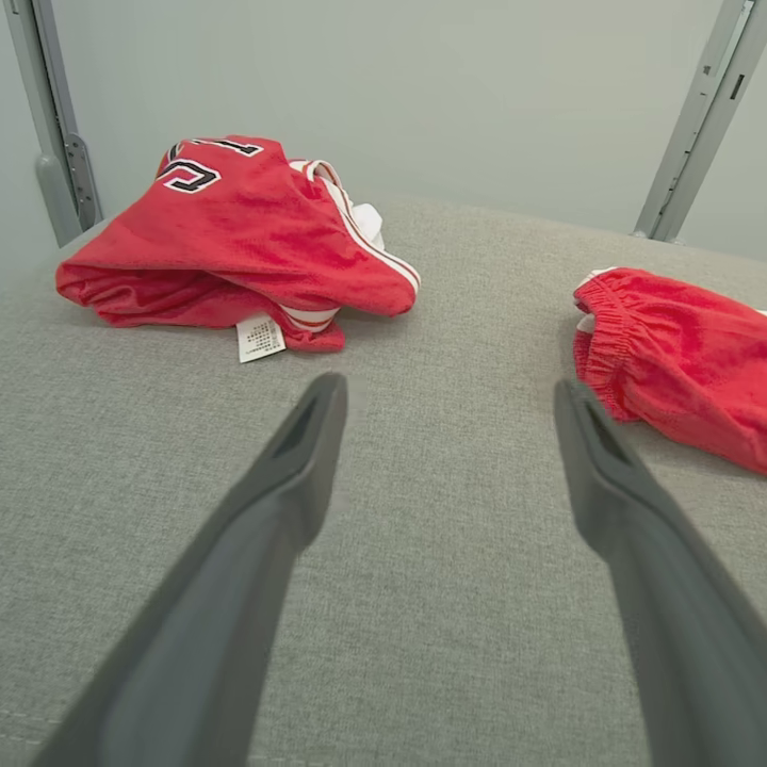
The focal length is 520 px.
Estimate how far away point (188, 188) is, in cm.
28.3
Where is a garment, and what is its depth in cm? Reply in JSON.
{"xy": [238, 243], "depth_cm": 27.6}
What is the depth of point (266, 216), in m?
0.283
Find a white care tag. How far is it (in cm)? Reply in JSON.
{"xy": [257, 328], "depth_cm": 29.9}
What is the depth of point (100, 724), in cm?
4.9
